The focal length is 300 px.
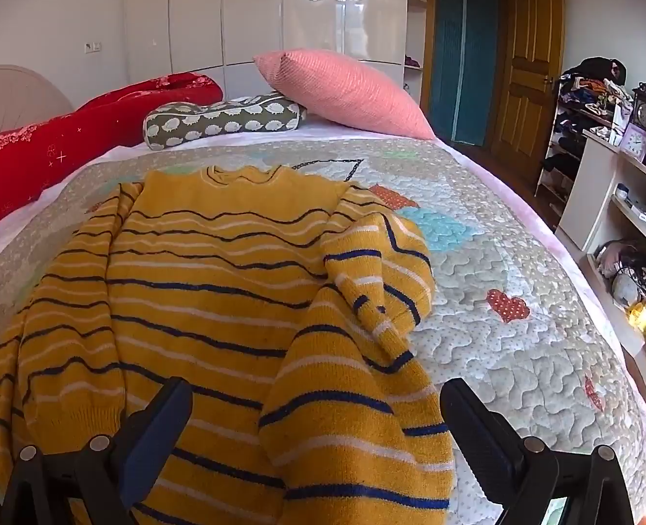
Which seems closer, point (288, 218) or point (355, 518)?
point (355, 518)

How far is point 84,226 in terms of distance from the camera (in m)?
0.275

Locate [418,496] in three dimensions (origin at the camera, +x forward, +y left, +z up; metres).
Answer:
(0.102, -0.046, -0.106)

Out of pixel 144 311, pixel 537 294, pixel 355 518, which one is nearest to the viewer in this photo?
pixel 355 518

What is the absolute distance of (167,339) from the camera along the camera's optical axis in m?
0.182

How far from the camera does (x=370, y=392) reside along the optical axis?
0.416 feet

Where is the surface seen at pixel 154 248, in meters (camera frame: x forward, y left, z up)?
(0.271, 0.171, 0.018)

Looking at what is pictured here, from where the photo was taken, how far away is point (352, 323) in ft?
0.553

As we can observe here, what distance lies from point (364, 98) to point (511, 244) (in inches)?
18.13

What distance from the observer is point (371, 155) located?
0.514 meters

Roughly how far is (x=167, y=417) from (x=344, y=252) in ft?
0.510

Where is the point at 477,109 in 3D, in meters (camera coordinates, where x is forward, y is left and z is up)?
(2.592, -1.641, 1.670)

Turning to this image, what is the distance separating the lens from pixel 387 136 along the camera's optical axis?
679mm

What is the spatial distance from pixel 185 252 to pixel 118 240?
108 millimetres

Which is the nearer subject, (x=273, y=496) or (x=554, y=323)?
(x=273, y=496)

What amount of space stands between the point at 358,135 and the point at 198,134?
38.6 cm

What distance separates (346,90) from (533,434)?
642 millimetres

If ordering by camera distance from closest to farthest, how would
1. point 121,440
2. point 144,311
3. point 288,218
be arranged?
point 121,440 → point 144,311 → point 288,218

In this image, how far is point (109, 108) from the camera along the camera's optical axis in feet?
2.073

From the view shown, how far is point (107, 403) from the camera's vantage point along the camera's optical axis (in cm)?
12.5

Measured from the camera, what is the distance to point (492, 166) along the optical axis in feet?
7.589

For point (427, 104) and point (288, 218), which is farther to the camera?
point (427, 104)

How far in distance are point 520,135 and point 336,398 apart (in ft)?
9.573
